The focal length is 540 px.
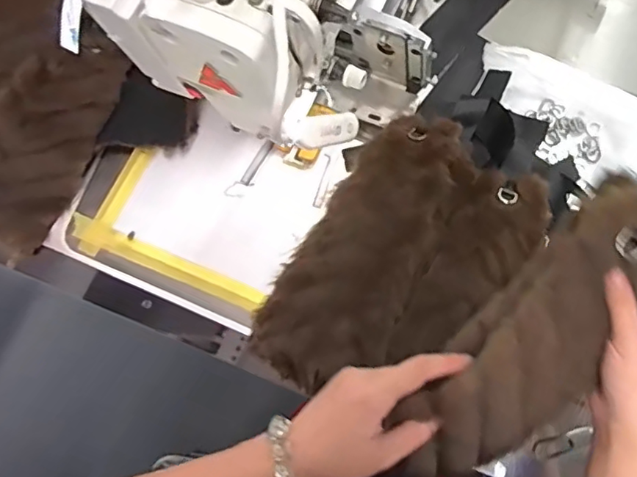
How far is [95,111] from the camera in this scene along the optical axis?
63.7cm

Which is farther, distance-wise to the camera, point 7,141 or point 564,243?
point 7,141

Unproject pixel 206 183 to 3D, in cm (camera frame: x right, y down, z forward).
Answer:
(-12.2, -6.4, 64.6)

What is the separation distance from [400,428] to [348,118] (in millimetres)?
295

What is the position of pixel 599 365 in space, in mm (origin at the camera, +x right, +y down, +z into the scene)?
(200, 91, 358)

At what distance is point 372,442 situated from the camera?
1.213ft

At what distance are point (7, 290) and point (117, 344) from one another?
320 mm

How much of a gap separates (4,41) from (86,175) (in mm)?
157

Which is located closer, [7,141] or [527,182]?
[527,182]

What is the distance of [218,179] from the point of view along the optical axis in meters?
0.646

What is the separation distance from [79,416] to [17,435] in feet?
0.496

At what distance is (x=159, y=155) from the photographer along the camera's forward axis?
2.148 ft

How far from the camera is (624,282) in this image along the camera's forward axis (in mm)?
345

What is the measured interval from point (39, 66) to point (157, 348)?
1271 millimetres

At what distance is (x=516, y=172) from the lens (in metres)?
0.509

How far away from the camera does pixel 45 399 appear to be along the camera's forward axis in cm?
171.5

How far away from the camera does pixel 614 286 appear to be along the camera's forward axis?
0.346 m

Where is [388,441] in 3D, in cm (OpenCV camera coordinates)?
(5.0, 14.0, 37.2)

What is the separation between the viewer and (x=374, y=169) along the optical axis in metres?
0.507

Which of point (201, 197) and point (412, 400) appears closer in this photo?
point (412, 400)

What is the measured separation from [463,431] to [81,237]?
47.5cm

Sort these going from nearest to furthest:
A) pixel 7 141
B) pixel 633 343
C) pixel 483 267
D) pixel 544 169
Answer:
pixel 633 343, pixel 483 267, pixel 544 169, pixel 7 141

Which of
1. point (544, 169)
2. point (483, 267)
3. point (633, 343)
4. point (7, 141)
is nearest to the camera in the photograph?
point (633, 343)
